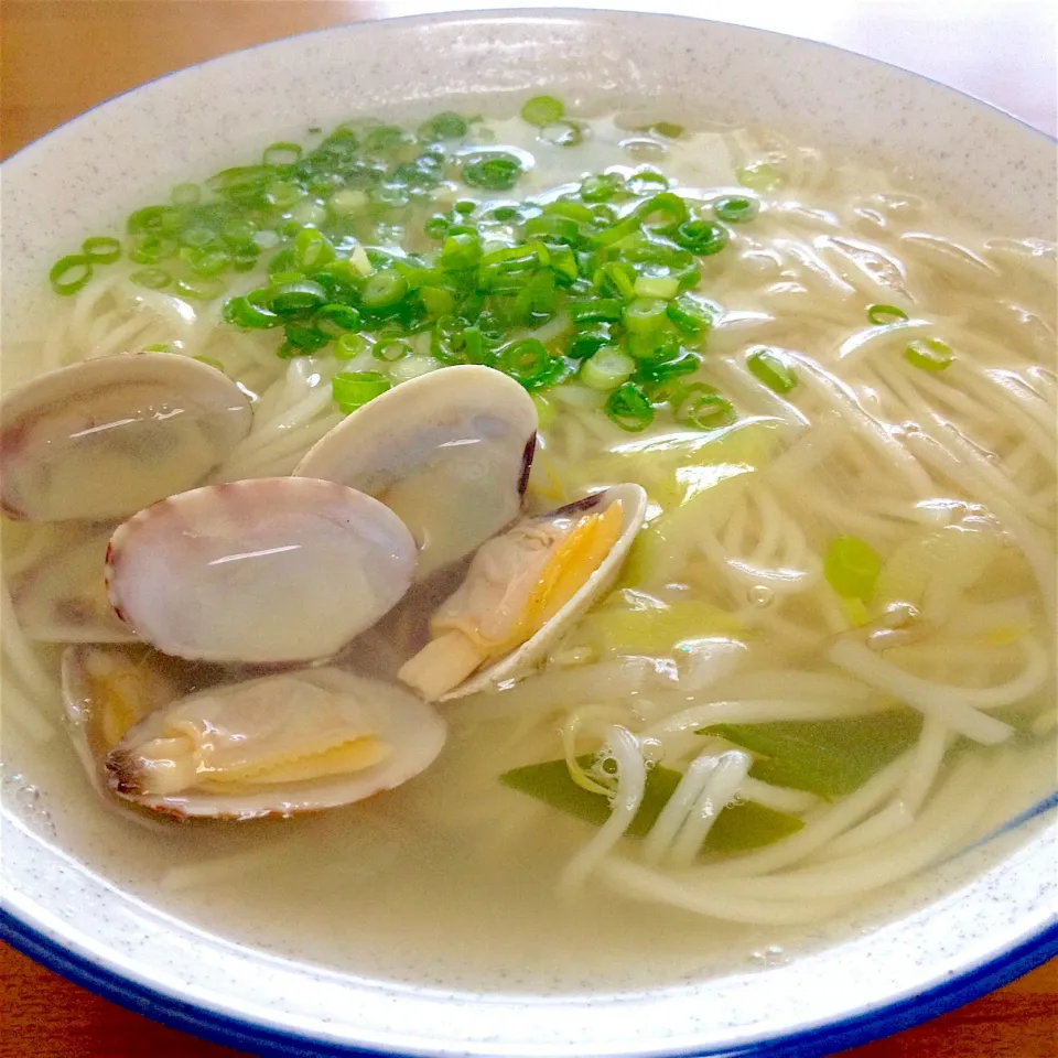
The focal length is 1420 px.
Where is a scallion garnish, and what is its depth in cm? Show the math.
Position in the image: (492, 171)
Endpoints: (462, 173), (522, 170)
Span in the image = √((522 − 462)² + (173 − 170)²) = 60 px
True span ≈ 1.1 cm
Depth = focal length × true span ÷ span in the image = 1420 × 1.1 ÷ 60 = 26.0 cm
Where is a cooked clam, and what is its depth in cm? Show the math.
Position in the image: (274, 747)
Endpoints: (109, 767), (443, 724)
Span in the image = √((443 − 109)² + (767 − 724)²) = 337 px
True span ≈ 3.8 cm
Depth = focal length × true span ÷ span in the image = 1420 × 3.8 ÷ 337 = 16.0 cm
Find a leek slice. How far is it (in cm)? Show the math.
Position in the image: (656, 796)
Endpoints: (501, 776), (792, 833)
Span in the image = √((792 − 501)² + (833 − 776)²) = 297 px
True span ≈ 3.5 cm
Depth = focal length × true span ÷ span in the image = 1420 × 3.5 ÷ 297 = 16.7 cm
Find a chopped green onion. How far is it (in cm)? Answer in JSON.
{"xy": [852, 568], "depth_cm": 18.7}
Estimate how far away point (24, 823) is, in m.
0.160
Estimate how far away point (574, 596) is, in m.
0.170
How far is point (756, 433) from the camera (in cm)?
20.2
